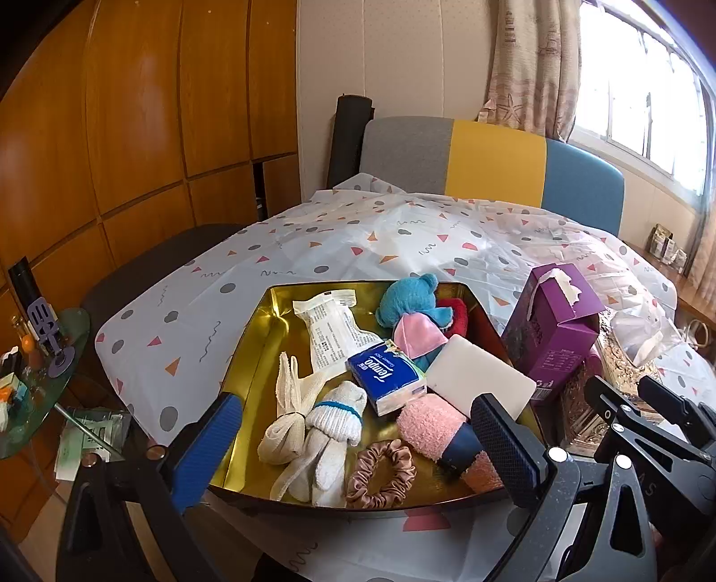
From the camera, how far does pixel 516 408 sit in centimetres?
19.1

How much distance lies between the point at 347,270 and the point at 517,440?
0.433 m

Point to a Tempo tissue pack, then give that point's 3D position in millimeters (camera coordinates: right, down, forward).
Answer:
(387,374), at (29, 57, 247)

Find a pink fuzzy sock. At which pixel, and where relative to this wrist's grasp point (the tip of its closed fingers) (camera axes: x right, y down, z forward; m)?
(430,425), offset (0.062, 0.059, 0.077)

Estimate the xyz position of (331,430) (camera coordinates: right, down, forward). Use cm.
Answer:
(-1.9, 9.2, 20.1)

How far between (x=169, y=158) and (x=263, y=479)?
3.478 ft

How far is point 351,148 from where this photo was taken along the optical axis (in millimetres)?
1089

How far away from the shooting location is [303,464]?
7.37 inches

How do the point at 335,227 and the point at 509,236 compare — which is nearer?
the point at 335,227

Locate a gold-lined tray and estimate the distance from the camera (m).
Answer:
(251, 358), 0.298 m

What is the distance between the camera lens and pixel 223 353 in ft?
1.090

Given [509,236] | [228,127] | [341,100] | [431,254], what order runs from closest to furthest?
[431,254] < [509,236] < [228,127] < [341,100]

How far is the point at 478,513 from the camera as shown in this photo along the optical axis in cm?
16.9

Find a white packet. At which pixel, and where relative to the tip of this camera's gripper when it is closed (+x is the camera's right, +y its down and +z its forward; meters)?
(334, 331), offset (-0.024, -0.013, 0.174)

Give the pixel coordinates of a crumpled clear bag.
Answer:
(640,331)

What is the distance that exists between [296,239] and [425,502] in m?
0.558

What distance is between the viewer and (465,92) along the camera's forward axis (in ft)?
2.860

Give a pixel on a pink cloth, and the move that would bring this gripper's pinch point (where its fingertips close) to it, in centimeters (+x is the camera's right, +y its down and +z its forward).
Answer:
(419, 336), offset (6.9, -0.9, 16.2)

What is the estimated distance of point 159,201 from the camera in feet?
2.441

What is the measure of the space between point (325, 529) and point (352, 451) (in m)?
0.077

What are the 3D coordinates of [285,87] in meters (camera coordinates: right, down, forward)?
(-0.376, -1.209, 1.075)

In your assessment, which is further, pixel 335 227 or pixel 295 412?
pixel 335 227

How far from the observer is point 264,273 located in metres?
0.499
